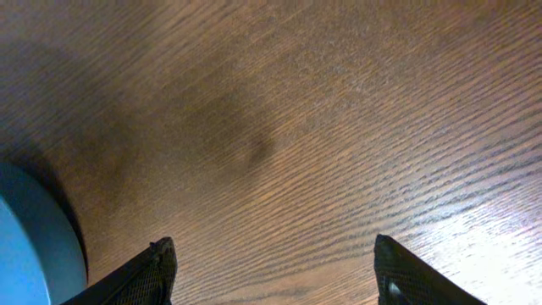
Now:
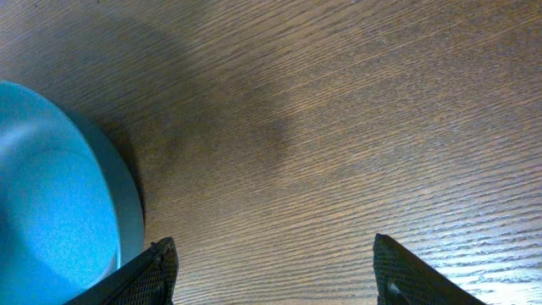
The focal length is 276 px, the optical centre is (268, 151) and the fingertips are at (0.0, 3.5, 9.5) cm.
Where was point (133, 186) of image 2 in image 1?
[68, 226]
